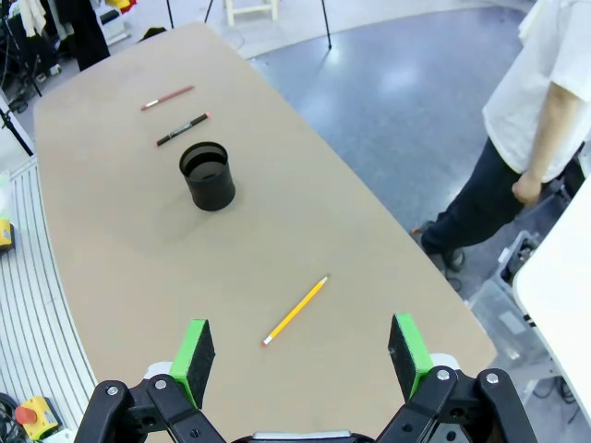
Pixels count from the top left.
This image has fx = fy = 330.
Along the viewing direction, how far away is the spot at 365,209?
24.0 in.
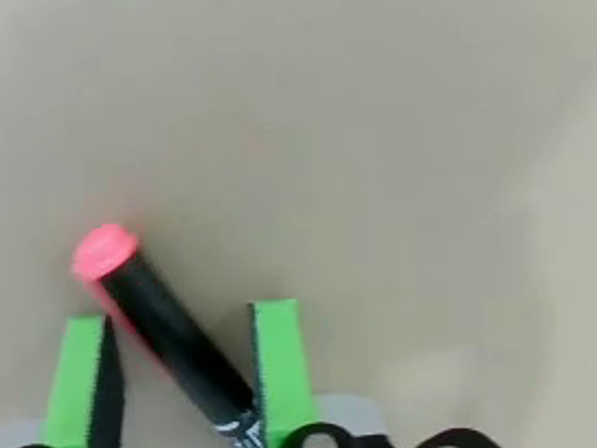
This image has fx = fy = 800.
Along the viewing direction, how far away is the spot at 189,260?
6.1 in.
